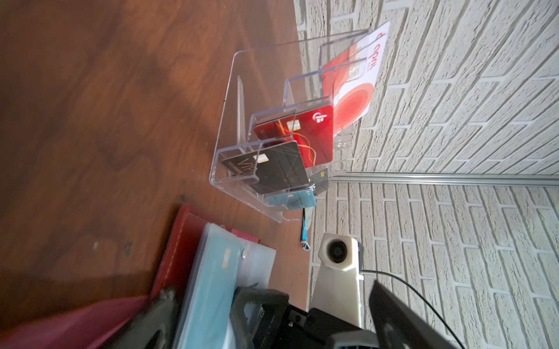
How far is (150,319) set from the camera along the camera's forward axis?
2.77 inches

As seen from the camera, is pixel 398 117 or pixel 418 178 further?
pixel 418 178

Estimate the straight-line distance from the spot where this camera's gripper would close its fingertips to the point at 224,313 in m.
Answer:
0.056

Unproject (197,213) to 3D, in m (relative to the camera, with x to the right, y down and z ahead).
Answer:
(-0.047, 0.018, 0.121)

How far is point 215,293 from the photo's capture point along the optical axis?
11.5cm

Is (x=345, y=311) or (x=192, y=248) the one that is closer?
(x=192, y=248)

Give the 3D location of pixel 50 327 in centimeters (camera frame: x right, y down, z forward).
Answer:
(-6.8, 4.1, 5.9)

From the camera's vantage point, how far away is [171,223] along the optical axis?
0.103 m

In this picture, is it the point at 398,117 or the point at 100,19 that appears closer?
the point at 100,19

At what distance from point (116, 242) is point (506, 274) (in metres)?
1.011

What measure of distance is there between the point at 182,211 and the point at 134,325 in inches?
2.00

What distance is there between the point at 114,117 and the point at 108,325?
0.074 meters

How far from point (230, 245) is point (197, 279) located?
0.028 m

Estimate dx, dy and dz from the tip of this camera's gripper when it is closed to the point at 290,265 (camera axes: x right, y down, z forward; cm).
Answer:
(3.2, 10.7, 30.4)

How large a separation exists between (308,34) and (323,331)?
0.493m

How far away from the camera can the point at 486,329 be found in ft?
1.921

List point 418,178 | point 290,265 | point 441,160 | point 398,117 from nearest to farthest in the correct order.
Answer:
point 290,265 → point 398,117 → point 441,160 → point 418,178

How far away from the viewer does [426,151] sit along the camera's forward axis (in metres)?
0.691

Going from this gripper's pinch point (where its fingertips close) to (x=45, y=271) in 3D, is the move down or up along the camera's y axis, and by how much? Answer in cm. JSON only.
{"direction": "up", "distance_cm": 2.6}

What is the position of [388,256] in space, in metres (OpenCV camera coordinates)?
(0.422, 0.261, 0.727)

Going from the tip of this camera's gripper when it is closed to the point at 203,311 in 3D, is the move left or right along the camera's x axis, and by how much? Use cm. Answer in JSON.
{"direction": "left", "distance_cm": 3.8}

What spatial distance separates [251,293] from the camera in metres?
0.149

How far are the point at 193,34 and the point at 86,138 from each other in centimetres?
8.5

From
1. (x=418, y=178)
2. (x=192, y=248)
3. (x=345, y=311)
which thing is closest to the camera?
(x=192, y=248)

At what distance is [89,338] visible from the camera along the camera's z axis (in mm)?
68

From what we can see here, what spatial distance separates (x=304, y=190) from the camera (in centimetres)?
22.1

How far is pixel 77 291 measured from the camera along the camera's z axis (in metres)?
0.065
